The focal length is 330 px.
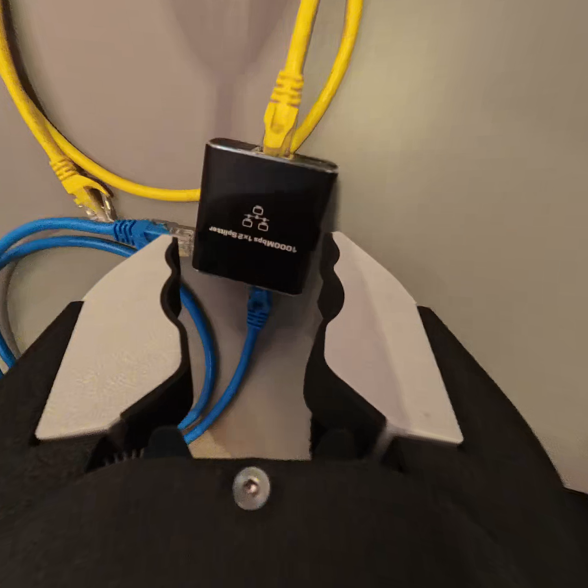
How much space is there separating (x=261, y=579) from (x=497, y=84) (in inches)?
6.53

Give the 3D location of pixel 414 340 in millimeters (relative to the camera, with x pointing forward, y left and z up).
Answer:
(86, -28, -10)

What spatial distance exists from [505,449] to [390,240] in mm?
105

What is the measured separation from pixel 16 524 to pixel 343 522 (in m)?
0.047

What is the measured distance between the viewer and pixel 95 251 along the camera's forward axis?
170mm

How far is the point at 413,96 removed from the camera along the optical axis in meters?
0.131

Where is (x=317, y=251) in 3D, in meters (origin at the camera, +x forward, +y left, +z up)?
(0.161, -0.010, 0.023)

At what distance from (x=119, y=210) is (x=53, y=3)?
95mm

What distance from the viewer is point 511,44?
123 millimetres

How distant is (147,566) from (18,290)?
0.211 m

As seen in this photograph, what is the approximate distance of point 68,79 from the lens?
0.438ft

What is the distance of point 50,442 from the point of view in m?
0.057

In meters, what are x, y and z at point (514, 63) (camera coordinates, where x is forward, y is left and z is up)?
(0.125, -0.082, 0.089)

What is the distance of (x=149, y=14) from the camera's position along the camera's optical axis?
0.122 m

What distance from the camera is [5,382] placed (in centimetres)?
6.4

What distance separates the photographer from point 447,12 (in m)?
0.119

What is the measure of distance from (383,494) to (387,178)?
12.5 centimetres

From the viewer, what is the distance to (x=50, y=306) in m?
0.188
